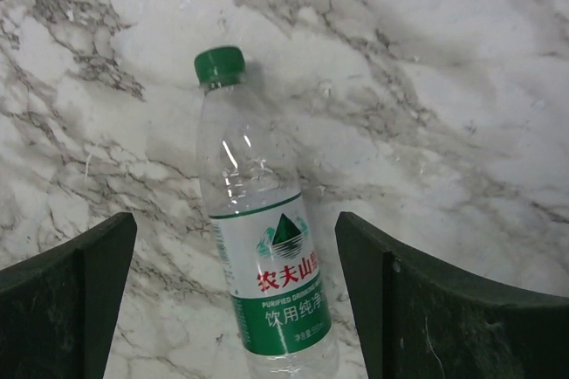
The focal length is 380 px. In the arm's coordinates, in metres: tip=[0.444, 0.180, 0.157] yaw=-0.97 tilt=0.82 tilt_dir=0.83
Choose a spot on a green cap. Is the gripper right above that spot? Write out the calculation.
Green cap: at (218, 62)
Going straight down, the gripper lands at: (275, 186)
Error right in the picture: about -0.033 m
Error up in the picture: about 0.078 m
Picture right, in the arm's axes = (cos(yaw), sin(yaw)) = (cos(-0.97), sin(-0.97)) = (0.565, -0.825)
Picture up, in the arm's axes = (-sin(yaw), cos(yaw)) = (0.825, 0.565)
Move = error right * picture right + error up * picture up = -0.033 * (0.565, -0.825) + 0.078 * (0.825, 0.565) = (0.046, 0.071) m
Target = tip + move = (0.444, 0.180) + (0.046, 0.071) = (0.490, 0.251) m
Length of the move = sqrt(0.046^2 + 0.071^2) = 0.085 m
Lined up (within 0.02 m)? 0.085 >= 0.02, so no
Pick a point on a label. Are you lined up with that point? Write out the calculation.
Label: at (264, 238)
Going straight down, the gripper lands at: (275, 186)
Error right in the picture: about -0.001 m
Error up in the picture: about -0.027 m
Picture right, in the arm's axes = (cos(yaw), sin(yaw)) = (cos(-0.97), sin(-0.97)) = (0.565, -0.825)
Picture up, in the arm's axes = (-sin(yaw), cos(yaw)) = (0.825, 0.565)
Move = error right * picture right + error up * picture up = -0.001 * (0.565, -0.825) + (-0.027) * (0.825, 0.565) = (-0.023, -0.014) m
Target = tip + move = (0.444, 0.180) + (-0.023, -0.014) = (0.421, 0.166) m
Length of the move = sqrt((-0.023)^2 + (-0.014)^2) = 0.027 m
Lined up (within 0.02 m)? 0.027 >= 0.02, so no
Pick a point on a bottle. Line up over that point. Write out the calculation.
Bottle: at (249, 178)
Going straight down, the gripper lands at: (275, 186)
Error right in the picture: about -0.024 m
Error up in the picture: about 0.002 m
Picture right, in the arm's axes = (cos(yaw), sin(yaw)) = (cos(-0.97), sin(-0.97)) = (0.565, -0.825)
Picture up, in the arm's axes = (-sin(yaw), cos(yaw)) = (0.825, 0.565)
Move = error right * picture right + error up * picture up = -0.024 * (0.565, -0.825) + 0.002 * (0.825, 0.565) = (-0.012, 0.021) m
Target = tip + move = (0.444, 0.180) + (-0.012, 0.021) = (0.432, 0.201) m
Length of the move = sqrt((-0.012)^2 + 0.021^2) = 0.024 m
Lined up before the move (within 0.02 m)? 0.024 >= 0.02, so no
